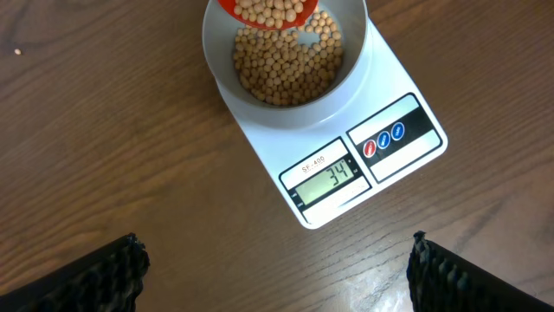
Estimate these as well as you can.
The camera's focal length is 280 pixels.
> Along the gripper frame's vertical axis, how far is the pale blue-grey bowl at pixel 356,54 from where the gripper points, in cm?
Up: 4.9 cm.
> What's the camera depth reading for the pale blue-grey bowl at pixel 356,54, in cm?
20.2 cm.
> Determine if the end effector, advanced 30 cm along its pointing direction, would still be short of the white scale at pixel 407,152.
No.
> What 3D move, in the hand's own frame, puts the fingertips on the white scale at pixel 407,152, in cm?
Right: 11.4 cm, down: 3.4 cm, forward: 15.5 cm.
